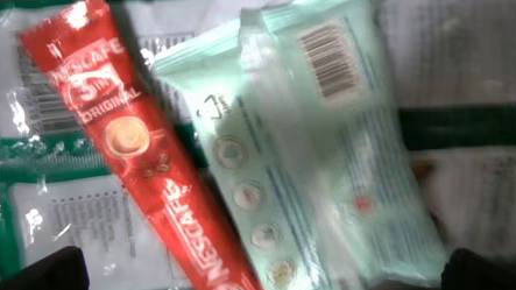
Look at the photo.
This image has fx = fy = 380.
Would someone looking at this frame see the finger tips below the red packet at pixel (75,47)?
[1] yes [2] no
1
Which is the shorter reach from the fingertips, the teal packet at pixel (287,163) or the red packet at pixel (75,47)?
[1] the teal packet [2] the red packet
1
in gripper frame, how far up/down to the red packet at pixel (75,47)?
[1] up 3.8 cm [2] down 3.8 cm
1
